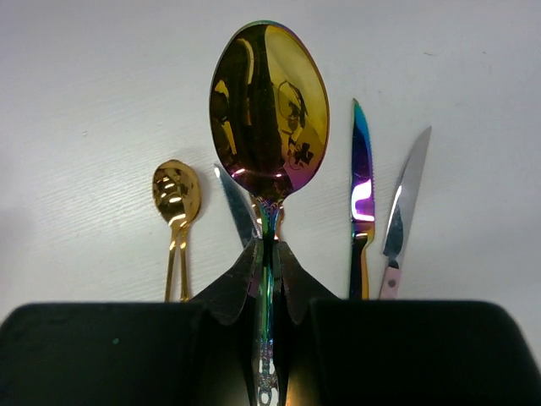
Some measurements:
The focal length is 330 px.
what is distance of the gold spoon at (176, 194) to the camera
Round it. 26 cm
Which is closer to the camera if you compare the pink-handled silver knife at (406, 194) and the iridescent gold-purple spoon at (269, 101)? The iridescent gold-purple spoon
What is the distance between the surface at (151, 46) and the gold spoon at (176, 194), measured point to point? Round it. 14 cm
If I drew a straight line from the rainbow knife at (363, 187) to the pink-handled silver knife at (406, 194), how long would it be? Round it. 4 cm
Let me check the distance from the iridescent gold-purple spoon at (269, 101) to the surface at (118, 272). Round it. 22 cm
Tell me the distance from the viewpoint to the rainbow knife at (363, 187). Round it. 27 cm
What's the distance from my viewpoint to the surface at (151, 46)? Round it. 29 cm
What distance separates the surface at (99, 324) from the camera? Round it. 3 cm
